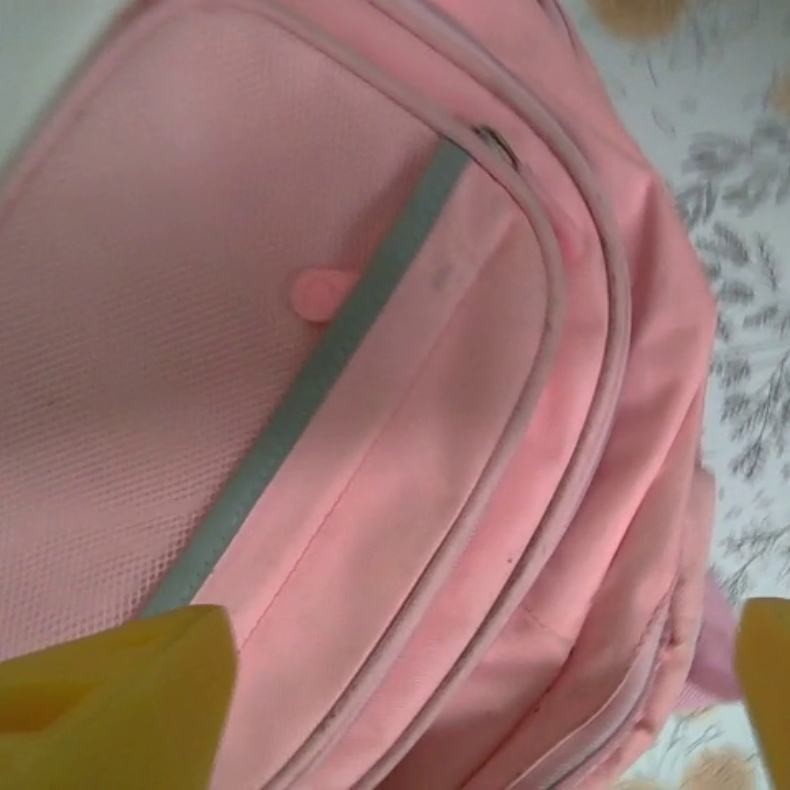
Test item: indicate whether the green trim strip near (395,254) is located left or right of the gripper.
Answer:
left
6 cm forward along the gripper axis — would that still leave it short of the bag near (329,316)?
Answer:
yes
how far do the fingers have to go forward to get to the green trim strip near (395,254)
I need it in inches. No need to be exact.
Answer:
approximately 4 in
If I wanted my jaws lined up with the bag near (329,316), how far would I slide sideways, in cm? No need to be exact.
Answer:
4 cm left
